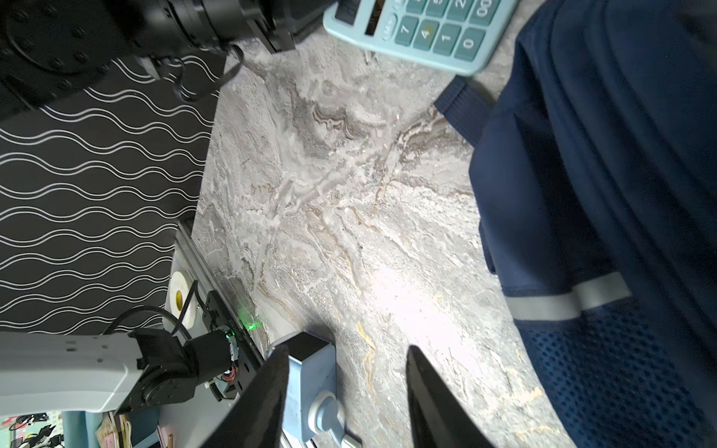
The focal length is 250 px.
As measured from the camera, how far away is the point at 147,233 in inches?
20.89

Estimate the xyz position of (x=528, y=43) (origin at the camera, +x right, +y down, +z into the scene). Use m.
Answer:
(0.092, -0.084, 0.128)

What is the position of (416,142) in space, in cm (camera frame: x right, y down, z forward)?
(5.9, -6.3, 21.9)

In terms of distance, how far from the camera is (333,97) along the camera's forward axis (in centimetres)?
27.7

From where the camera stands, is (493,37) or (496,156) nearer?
(496,156)

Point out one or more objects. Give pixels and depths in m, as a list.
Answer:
- light-blue pencil sharpener [310, 380]: 0.250 m
- navy backpack [601, 155]: 0.106 m

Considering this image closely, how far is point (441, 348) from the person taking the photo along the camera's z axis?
8.25 inches

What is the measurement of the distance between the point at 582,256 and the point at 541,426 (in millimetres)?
126

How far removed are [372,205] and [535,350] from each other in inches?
6.32

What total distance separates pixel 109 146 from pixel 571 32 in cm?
60.0

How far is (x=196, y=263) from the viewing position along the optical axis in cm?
50.5

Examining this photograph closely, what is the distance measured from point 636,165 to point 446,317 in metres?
0.147

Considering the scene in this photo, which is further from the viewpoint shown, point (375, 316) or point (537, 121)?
point (375, 316)

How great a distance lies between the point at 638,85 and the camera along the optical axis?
0.093m

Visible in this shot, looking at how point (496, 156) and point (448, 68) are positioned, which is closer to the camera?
point (496, 156)

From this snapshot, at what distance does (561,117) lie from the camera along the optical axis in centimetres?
11.6

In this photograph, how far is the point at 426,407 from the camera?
73mm

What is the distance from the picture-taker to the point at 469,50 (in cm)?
18.0
